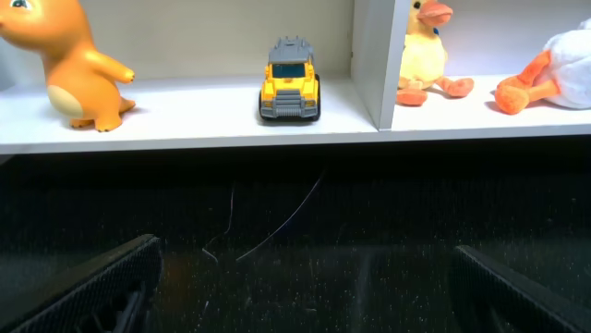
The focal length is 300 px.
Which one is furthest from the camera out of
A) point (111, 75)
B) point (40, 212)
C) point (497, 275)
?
point (40, 212)

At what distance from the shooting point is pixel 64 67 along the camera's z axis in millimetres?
283

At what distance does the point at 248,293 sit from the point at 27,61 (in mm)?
493

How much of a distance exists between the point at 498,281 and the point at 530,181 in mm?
377

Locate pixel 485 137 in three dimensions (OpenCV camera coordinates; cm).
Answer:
(18.9, -2.9, 28.6)

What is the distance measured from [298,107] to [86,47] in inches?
8.46

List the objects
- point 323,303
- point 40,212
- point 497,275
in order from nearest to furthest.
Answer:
1. point 497,275
2. point 323,303
3. point 40,212

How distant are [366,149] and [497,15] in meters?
0.238

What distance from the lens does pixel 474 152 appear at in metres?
0.426

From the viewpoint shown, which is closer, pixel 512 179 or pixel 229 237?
pixel 229 237

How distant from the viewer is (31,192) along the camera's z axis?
0.393 m

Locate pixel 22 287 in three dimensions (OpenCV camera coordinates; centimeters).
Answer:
(-24.2, 10.9, 27.0)

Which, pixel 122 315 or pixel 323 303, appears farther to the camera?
pixel 323 303

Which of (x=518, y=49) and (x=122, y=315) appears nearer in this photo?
(x=122, y=315)

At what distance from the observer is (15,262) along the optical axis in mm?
296

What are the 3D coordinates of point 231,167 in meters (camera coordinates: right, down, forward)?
(-0.081, 0.001, 0.421)

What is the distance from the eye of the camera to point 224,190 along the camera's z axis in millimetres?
382

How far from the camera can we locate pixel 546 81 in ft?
0.986

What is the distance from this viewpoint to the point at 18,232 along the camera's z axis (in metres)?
0.332

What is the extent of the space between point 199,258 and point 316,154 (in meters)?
0.223

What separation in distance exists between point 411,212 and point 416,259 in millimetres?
67

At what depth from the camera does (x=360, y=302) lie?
24.3 cm

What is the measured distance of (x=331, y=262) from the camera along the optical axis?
27.9 centimetres
